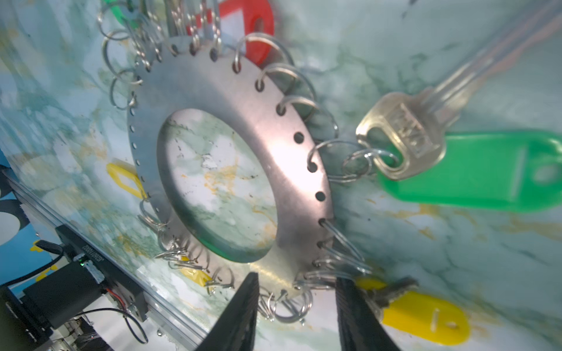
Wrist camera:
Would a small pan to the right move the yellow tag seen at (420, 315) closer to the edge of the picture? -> no
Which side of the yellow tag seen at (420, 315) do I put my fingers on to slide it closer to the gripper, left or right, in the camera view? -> right
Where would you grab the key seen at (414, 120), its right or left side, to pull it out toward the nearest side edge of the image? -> right
